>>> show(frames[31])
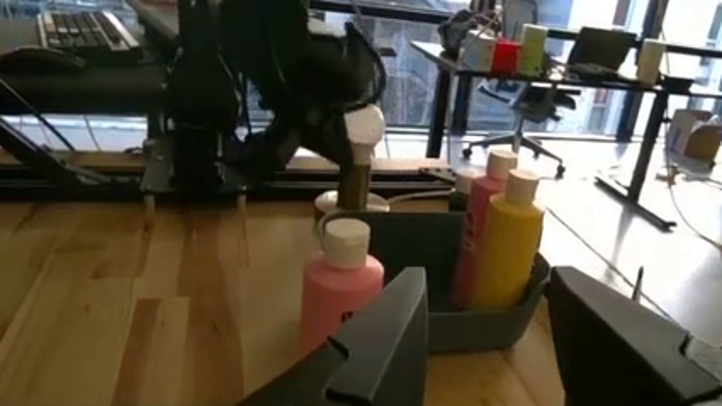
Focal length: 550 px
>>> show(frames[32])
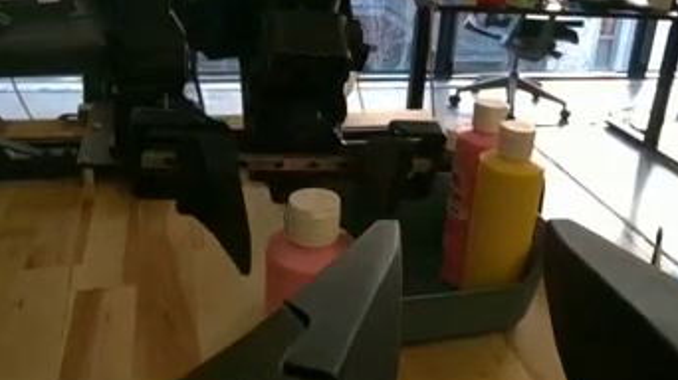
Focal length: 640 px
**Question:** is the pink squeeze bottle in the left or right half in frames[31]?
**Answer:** right

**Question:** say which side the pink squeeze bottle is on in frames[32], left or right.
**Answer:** right

